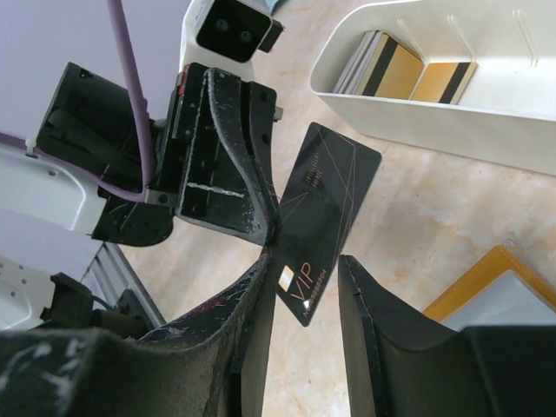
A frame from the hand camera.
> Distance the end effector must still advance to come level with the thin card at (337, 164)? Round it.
4 cm.
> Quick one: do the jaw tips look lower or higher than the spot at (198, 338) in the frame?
Higher.
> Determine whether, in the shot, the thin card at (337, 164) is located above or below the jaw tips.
Above.
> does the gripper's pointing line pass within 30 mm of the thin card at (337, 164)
Yes.
